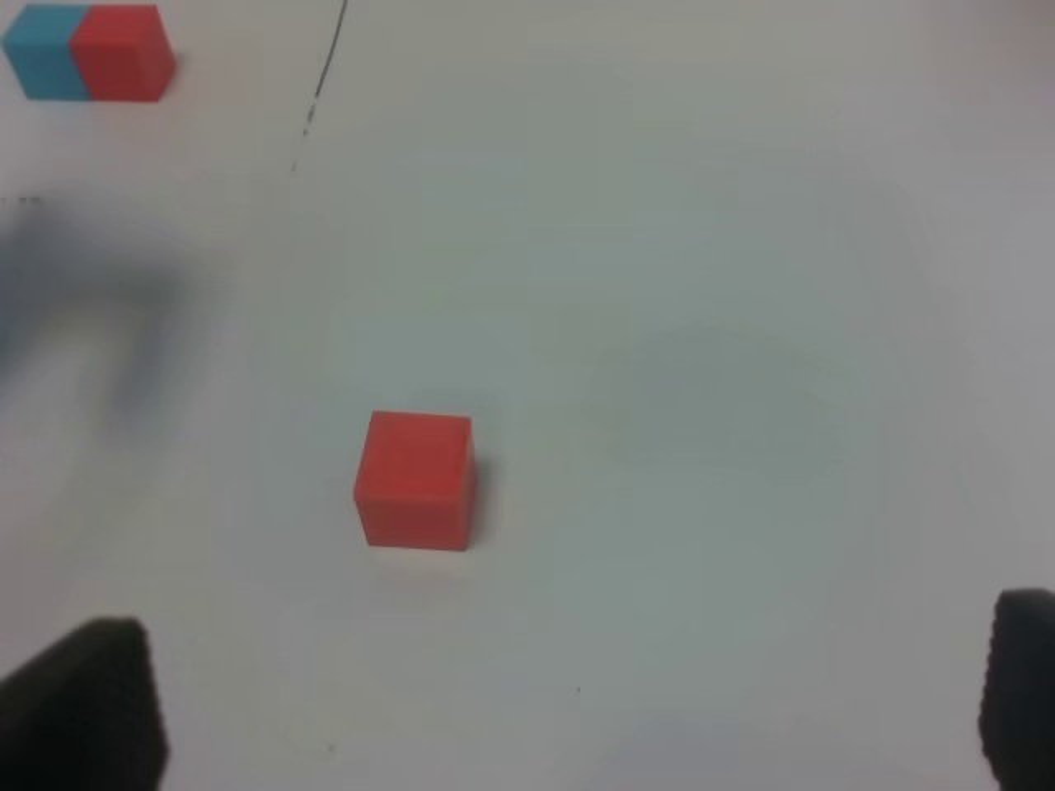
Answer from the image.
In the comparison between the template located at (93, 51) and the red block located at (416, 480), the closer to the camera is the red block.
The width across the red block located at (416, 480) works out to 4.2 cm.
